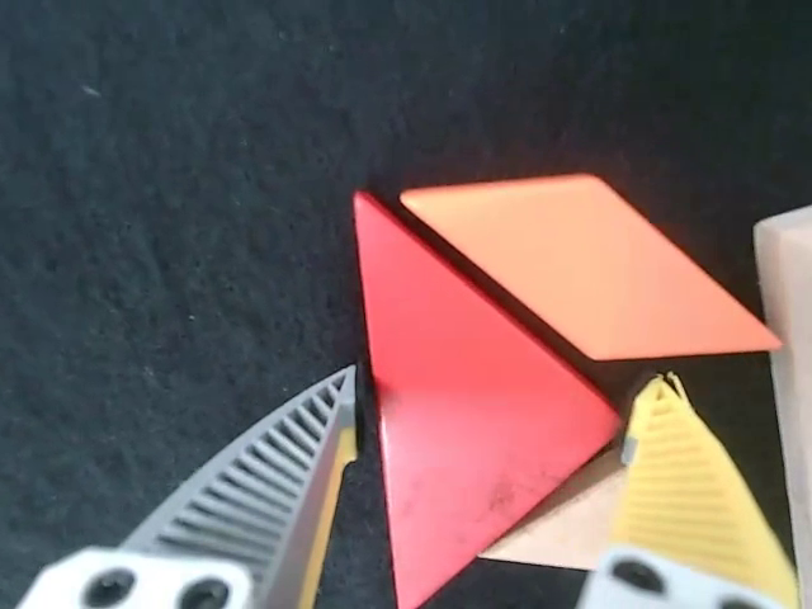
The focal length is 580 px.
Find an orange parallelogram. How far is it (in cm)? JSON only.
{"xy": [582, 267], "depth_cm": 10.3}
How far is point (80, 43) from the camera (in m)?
0.101
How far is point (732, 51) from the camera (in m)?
0.097
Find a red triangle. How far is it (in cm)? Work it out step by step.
Location: (468, 420)
Edges: (379, 401), (582, 378)
Size in pixels = √((582 − 379)² + (401 − 378)²) = 204 px
Physical size ≈ 3.8 cm
Depth = focal length × physical size / size in pixels = 580 × 3.8 / 204 = 10.8 cm
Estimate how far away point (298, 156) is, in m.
0.105
